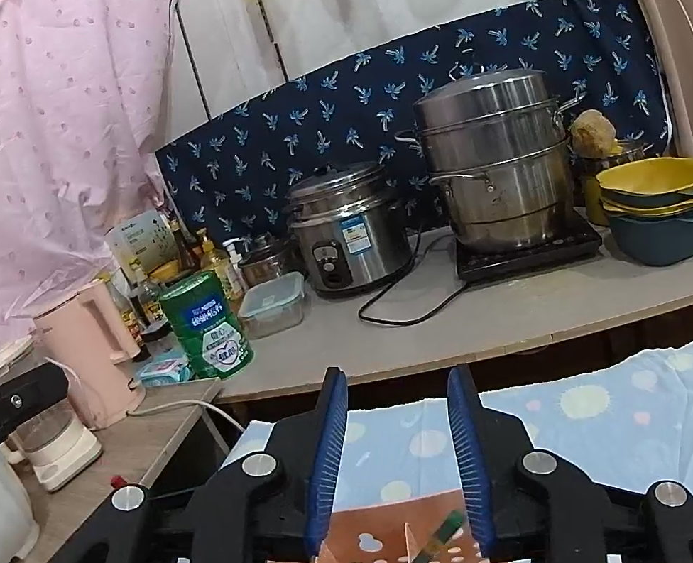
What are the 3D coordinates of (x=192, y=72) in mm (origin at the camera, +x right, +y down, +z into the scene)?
(-507, -658, 1235)

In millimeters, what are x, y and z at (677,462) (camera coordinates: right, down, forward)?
(317, 183, 314)

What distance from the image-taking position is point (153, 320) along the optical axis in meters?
1.020

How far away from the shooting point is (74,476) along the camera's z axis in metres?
0.570

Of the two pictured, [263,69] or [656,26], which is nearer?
[656,26]

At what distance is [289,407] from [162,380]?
279 mm

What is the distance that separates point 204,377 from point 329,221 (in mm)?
401

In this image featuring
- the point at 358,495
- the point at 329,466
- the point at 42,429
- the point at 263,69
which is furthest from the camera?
the point at 263,69

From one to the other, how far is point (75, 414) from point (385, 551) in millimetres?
657

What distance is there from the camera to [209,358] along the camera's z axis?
78.8 cm

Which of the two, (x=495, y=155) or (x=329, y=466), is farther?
(x=495, y=155)

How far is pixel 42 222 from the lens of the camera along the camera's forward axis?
0.838m

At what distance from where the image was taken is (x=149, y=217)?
1243 mm

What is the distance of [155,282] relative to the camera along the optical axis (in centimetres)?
107.8

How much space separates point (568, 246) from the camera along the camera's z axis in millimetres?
728

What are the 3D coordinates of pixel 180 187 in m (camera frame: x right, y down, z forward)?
(-0.527, -0.289, 1.299)

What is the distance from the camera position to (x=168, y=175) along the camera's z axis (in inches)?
50.72

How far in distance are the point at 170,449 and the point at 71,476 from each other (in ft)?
0.650

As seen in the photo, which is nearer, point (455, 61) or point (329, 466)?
point (329, 466)

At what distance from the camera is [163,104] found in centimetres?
126.1

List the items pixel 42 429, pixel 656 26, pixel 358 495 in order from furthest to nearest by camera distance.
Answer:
pixel 656 26, pixel 42 429, pixel 358 495

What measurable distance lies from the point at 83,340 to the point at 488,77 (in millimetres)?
850

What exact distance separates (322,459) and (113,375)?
0.777m
